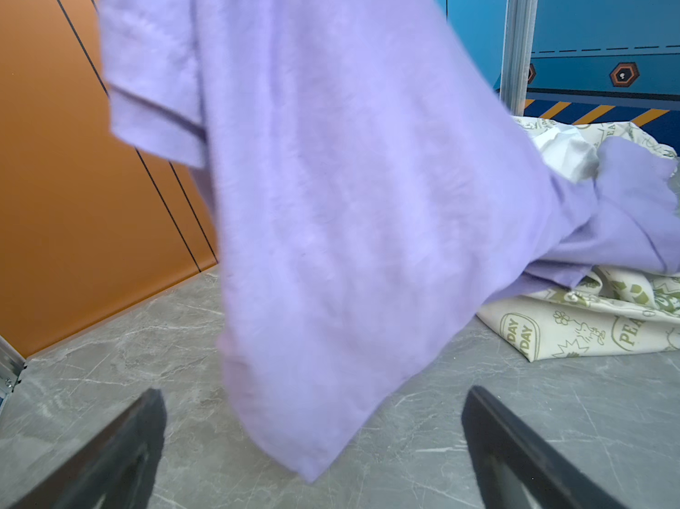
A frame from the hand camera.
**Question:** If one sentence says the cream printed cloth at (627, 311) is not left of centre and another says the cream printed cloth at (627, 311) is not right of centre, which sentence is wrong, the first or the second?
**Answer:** The second.

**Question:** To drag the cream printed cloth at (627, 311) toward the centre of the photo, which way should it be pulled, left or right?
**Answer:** Left.

